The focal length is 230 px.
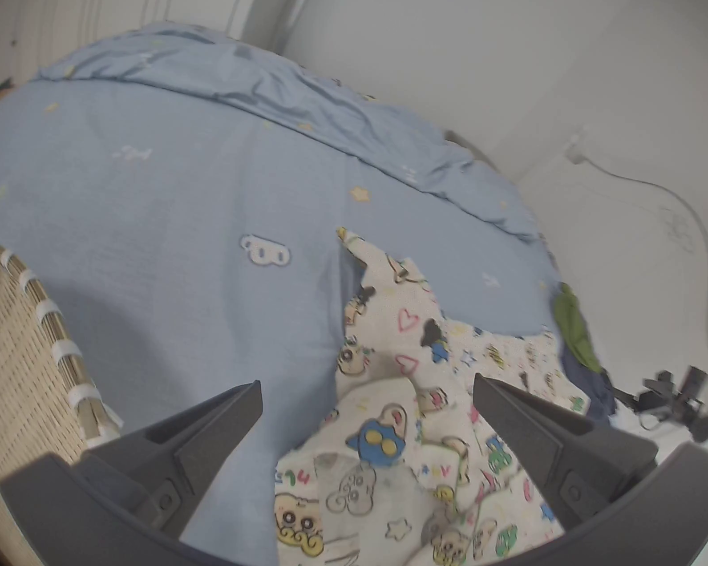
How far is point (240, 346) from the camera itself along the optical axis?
171 millimetres

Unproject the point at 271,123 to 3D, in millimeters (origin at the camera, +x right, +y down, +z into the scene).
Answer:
(-154, -287, 354)

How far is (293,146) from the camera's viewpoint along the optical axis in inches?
13.48

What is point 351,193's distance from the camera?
34.5cm

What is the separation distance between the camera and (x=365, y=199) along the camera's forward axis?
1.160ft

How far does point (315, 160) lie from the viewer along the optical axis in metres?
0.348

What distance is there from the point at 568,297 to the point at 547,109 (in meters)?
1.358

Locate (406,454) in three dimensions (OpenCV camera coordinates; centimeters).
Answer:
(3.9, 13.3, 15.3)

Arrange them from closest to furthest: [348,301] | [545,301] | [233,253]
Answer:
[233,253]
[348,301]
[545,301]

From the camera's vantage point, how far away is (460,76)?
0.972 metres

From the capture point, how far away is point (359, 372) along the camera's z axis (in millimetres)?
189

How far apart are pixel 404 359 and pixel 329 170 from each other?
12.07 inches

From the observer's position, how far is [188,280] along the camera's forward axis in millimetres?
174

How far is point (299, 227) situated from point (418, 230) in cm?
21.1

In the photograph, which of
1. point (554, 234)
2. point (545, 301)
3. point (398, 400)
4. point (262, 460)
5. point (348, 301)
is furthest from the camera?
point (554, 234)

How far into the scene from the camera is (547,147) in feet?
3.141

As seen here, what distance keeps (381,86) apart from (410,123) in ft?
2.857

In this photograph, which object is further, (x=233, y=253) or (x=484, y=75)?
(x=484, y=75)

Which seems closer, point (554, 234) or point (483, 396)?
point (483, 396)

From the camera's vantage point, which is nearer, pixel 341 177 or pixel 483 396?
pixel 483 396

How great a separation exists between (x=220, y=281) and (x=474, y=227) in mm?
547

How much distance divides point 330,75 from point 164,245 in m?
1.397

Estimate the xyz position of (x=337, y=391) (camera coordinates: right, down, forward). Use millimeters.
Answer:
(-14, 89, 180)
